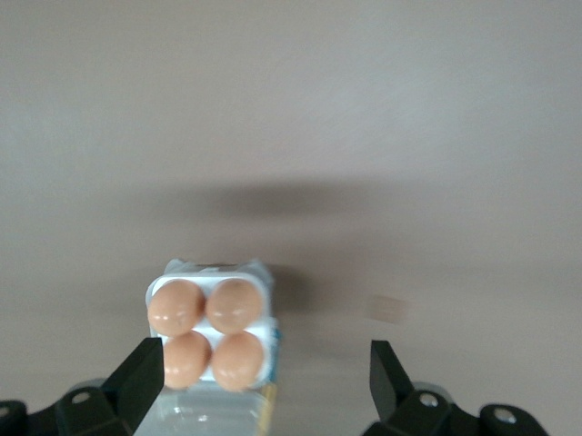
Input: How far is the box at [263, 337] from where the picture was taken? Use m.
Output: Looks like 0.283 m.
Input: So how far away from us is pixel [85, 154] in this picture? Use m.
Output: 0.309 m.
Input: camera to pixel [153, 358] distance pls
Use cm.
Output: Somewhere near 13.9 cm.
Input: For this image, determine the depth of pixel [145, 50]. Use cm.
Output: The depth is 28.7 cm.
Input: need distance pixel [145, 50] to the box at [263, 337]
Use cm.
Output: It's about 25.3 cm.
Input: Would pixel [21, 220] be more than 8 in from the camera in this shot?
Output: yes
